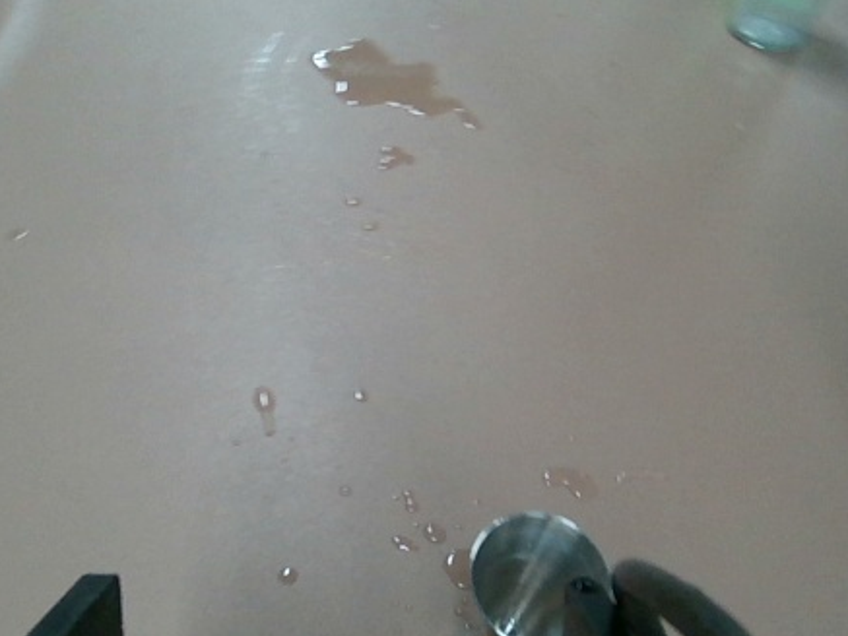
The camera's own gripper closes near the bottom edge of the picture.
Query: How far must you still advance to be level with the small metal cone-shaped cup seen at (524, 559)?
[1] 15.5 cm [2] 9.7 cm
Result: [2]
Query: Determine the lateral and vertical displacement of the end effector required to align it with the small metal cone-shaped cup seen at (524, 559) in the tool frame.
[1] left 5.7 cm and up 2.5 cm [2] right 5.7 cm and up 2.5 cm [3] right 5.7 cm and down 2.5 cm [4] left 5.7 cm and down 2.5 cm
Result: [3]
